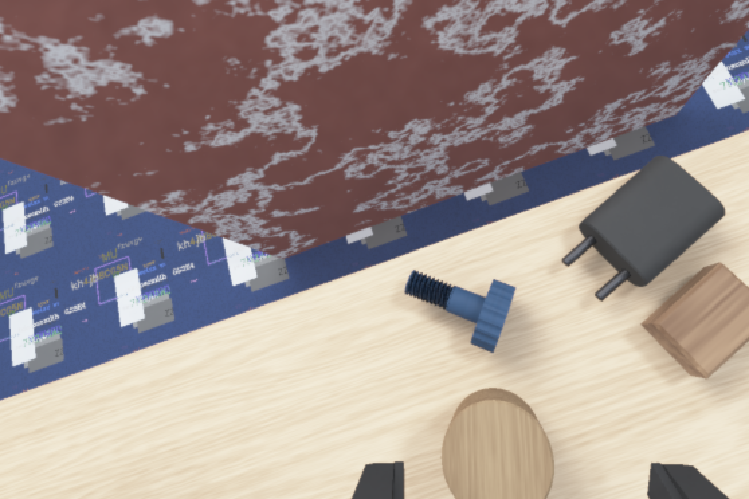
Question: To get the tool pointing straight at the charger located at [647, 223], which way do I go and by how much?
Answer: 74 millimeters to the right and 12 millimeters up.

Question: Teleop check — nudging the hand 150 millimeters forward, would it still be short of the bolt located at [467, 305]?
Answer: No.

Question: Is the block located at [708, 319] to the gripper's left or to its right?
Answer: Right.

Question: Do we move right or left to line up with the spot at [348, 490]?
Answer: Left.

